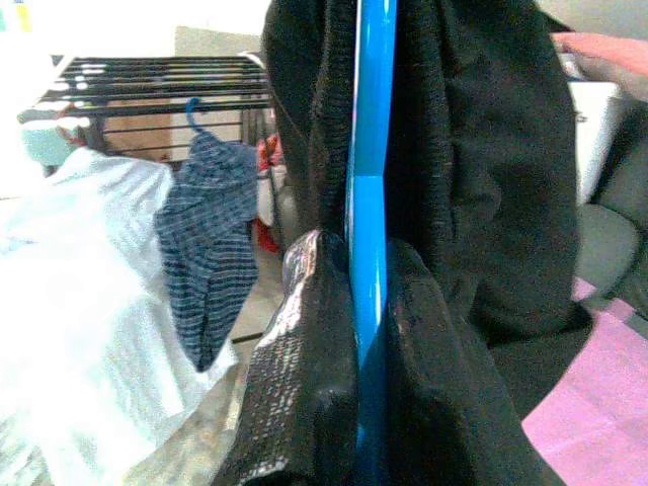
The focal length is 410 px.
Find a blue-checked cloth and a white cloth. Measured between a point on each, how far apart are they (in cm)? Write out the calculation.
Blue-checked cloth: at (208, 210), depth ≈ 75.3 cm
White cloth: at (99, 384), depth ≈ 69.6 cm
Offset across the image ≈ 34.3 cm
Depth offset = 75.3 - 69.6 = 5.7 cm
Distance = sqrt(offset across the image^2 + depth offset^2) = sqrt(34.3^2 + 5.7^2) = 34.8 cm
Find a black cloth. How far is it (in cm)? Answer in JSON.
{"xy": [480, 171], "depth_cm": 11.2}
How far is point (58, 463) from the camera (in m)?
0.657
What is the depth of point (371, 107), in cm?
7.8
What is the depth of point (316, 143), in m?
0.094
